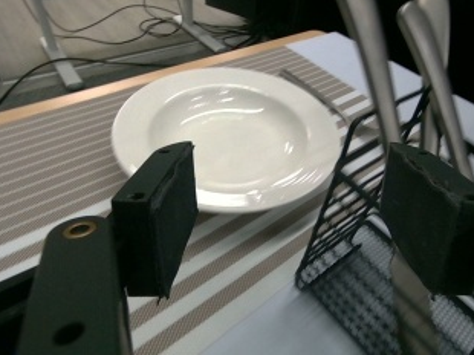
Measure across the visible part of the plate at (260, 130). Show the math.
Physical size ≈ 20.4 cm
Edges: (112, 140), (338, 140)
Size in the image = 338 − 112 = 226 px
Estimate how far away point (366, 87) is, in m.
0.461
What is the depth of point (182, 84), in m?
0.360
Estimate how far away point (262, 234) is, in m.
0.276
